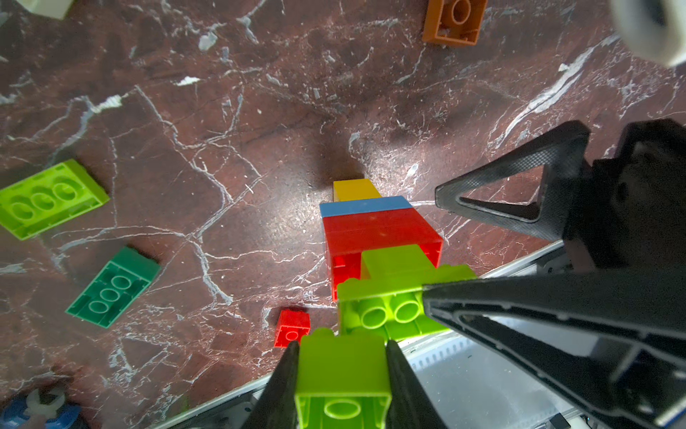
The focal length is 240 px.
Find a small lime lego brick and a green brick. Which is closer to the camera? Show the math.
Small lime lego brick: at (344, 381), depth ~ 7.7 cm
Green brick: at (127, 274), depth ~ 19.2 cm
Depths: 7.7 < 19.2
Answer: small lime lego brick
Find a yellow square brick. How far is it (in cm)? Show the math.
Position in the image: (348, 190)
Opposite edges: (333, 191), (375, 188)
Size in pixels = sqrt((375 - 333)**2 + (191 - 188)**2) = 42 px
True size ~ 3.4 cm
Depth = focal length * true size / size in pixels = 240 * 3.4 / 42 = 19.4 cm
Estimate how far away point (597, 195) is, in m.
0.129
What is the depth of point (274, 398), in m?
0.066
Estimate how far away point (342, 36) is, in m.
0.168
